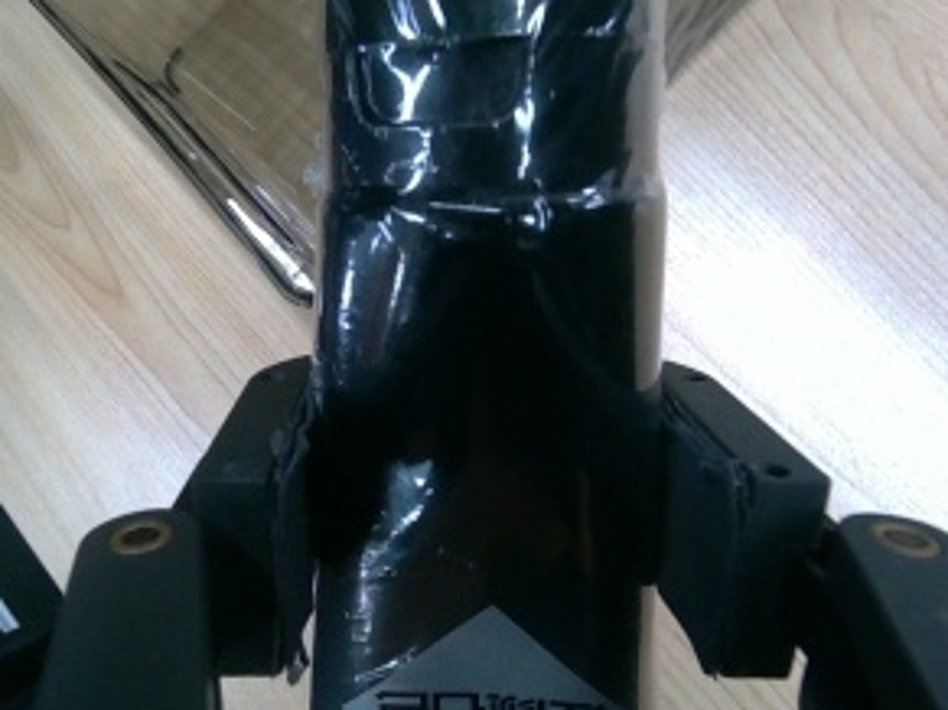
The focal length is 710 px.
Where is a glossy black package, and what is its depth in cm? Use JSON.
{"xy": [480, 411], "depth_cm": 7.4}
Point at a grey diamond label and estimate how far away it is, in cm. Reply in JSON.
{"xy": [487, 705], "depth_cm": 7.7}
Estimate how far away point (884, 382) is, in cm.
20.2
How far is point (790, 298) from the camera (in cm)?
21.1
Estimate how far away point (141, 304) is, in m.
0.28
